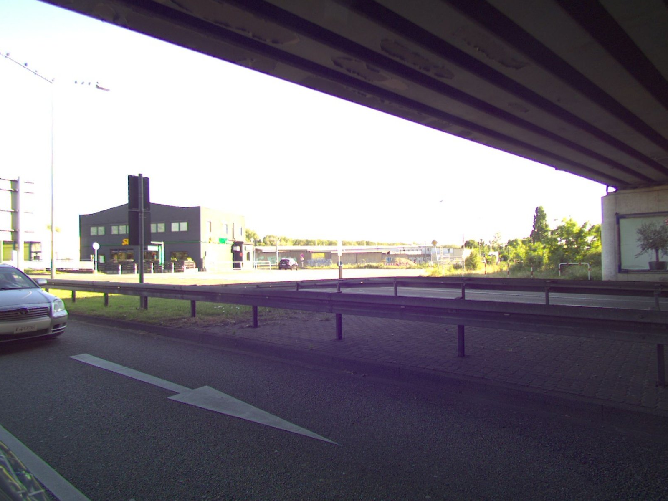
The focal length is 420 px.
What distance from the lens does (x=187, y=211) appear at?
158 ft

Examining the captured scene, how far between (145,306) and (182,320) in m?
3.91

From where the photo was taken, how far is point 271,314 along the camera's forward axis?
9566 millimetres

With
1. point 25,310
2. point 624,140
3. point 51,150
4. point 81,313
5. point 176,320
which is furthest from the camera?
point 51,150

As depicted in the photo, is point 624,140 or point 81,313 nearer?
point 81,313

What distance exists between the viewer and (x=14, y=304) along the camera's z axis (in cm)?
732

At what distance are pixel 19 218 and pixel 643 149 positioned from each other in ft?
89.2

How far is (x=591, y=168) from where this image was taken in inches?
744

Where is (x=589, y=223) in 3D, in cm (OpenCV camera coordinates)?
(3010, -305, 4926)

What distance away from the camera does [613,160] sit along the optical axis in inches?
708

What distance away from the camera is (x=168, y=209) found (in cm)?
4901

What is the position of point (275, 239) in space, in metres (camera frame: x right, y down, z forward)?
(-11.00, -1.99, 78.13)

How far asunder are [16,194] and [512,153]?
76.0ft

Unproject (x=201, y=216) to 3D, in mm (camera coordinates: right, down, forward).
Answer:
(-15334, -3779, 48017)

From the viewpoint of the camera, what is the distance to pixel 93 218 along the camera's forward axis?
5214cm

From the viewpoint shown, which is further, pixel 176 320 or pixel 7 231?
pixel 7 231

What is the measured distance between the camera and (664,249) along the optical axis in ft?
65.3

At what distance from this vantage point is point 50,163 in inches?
750

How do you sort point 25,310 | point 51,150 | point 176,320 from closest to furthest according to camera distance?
point 25,310, point 176,320, point 51,150

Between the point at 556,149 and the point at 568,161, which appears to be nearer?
the point at 556,149

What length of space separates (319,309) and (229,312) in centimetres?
431

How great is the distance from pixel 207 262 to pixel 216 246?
3.36 m

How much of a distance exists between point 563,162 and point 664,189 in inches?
309
